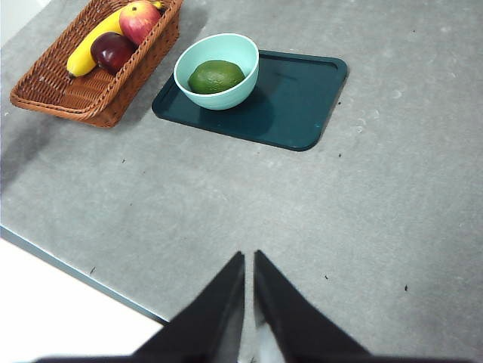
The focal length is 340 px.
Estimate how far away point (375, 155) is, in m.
0.408
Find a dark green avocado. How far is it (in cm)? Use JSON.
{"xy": [216, 76], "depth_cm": 46.4}
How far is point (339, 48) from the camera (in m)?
0.512
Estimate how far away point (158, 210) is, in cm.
43.5
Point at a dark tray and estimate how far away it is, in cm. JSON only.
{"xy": [302, 98], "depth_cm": 47.3}
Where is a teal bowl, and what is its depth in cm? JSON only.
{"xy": [220, 53], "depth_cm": 50.7}
